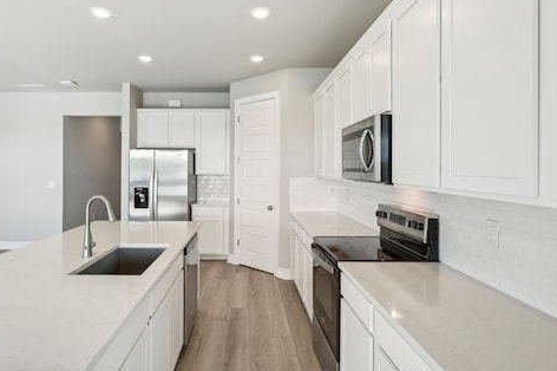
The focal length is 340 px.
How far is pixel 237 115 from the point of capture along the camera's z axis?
4.95m

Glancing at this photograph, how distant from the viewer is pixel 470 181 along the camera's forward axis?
4.26 feet

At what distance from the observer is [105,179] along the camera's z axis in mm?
6703

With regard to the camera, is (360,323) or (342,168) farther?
(342,168)

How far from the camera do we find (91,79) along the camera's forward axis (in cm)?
476

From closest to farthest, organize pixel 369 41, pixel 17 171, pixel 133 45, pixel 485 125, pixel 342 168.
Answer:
pixel 485 125 → pixel 369 41 → pixel 342 168 → pixel 133 45 → pixel 17 171

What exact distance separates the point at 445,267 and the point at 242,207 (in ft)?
10.8

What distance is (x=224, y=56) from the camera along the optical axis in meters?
3.83

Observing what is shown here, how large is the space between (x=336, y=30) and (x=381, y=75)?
1.38 m

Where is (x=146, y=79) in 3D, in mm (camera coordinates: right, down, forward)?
(-1968, -1576, 4843)

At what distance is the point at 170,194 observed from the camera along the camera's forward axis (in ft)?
16.4

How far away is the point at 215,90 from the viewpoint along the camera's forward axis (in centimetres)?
555

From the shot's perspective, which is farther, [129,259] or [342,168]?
[342,168]

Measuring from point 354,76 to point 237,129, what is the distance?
8.75 ft

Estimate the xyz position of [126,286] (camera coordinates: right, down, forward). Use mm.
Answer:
(-670, 441, 1480)

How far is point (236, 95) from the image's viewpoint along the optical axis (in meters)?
5.02

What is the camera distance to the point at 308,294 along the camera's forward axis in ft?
10.1

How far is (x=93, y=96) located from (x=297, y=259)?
4565mm

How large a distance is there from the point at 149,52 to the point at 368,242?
3.05 m

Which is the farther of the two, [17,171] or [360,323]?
[17,171]

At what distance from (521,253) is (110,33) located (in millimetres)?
3524

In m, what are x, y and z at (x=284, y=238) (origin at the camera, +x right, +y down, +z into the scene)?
(0.07, 0.66, 4.46)

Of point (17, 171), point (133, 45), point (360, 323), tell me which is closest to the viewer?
point (360, 323)
